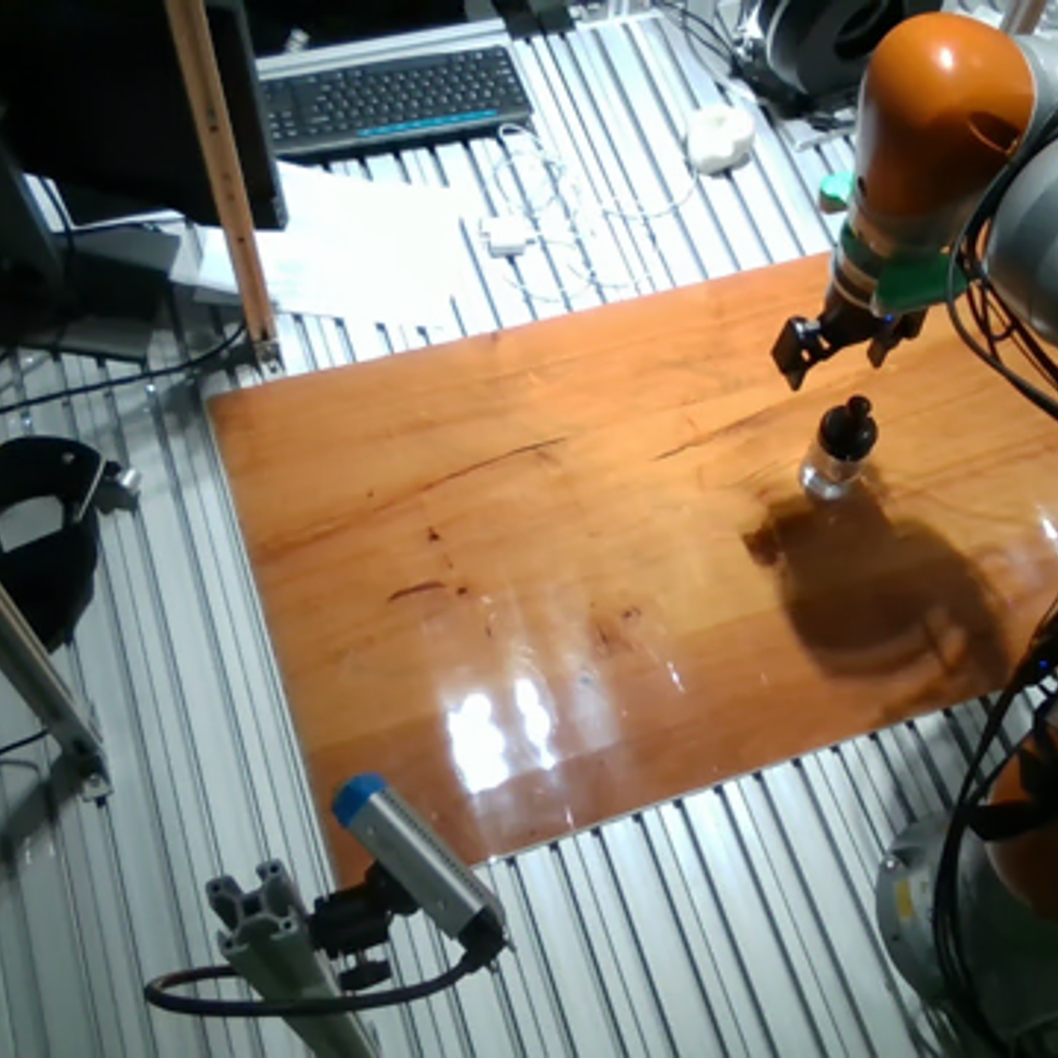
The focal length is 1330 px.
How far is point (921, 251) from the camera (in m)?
1.091
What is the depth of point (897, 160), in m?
0.995
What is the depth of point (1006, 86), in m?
0.950
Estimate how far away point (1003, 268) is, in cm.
89.2
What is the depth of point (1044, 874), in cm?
94.4
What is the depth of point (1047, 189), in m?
0.857
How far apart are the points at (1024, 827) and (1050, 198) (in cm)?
43.5
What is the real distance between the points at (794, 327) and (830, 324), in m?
0.033
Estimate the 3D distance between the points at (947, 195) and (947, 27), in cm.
12.2
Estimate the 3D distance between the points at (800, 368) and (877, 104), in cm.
33.1
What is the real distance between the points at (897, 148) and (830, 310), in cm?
24.8
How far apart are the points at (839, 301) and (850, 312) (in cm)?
1.6
